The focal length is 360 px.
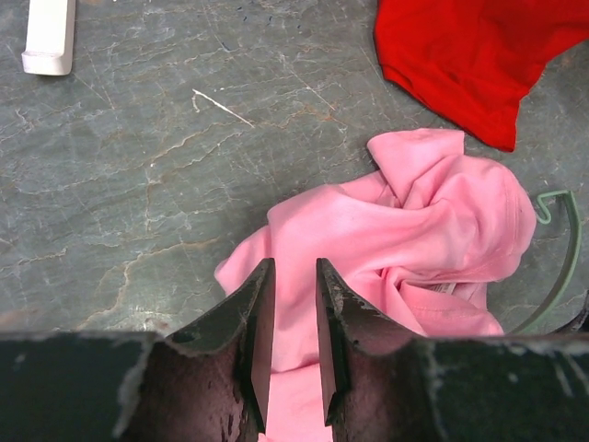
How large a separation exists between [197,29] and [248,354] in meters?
0.38

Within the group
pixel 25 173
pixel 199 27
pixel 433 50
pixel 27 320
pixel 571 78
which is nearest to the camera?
pixel 27 320

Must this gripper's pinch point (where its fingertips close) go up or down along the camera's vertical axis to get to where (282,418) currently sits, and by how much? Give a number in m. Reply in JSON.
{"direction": "down", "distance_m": 0.136}

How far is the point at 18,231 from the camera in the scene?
0.942 ft

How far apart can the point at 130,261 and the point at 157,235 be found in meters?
0.03

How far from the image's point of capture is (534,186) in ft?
1.36

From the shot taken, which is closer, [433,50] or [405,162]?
[405,162]

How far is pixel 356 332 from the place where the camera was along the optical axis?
0.252ft

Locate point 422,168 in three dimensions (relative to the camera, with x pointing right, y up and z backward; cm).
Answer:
(11.8, 5.0, -34.5)

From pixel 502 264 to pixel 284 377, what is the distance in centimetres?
21.9

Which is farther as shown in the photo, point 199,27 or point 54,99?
point 199,27

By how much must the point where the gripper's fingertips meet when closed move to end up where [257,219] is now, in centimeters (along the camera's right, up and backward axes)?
(-3.7, 2.0, -18.4)

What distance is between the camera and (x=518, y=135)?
0.43 m

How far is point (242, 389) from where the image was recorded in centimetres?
6.4

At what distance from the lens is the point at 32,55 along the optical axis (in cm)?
29.6

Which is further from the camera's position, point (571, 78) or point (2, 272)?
point (571, 78)

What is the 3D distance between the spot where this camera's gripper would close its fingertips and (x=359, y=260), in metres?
0.15

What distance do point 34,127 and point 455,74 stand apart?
1.403 feet

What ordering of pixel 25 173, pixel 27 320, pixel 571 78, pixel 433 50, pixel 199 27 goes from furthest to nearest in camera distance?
pixel 571 78, pixel 433 50, pixel 199 27, pixel 25 173, pixel 27 320

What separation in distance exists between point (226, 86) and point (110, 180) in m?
0.14

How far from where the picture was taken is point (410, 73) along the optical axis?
39.6 cm

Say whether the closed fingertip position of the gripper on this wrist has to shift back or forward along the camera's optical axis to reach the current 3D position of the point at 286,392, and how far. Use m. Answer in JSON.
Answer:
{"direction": "forward", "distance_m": 0.128}

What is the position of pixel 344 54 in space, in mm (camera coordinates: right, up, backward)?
(50, 185, -399)

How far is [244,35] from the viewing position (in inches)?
14.81

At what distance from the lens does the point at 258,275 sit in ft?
0.40

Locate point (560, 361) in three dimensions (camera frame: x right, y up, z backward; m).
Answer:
(0.024, -0.013, -0.032)

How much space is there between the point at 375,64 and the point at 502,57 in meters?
0.16
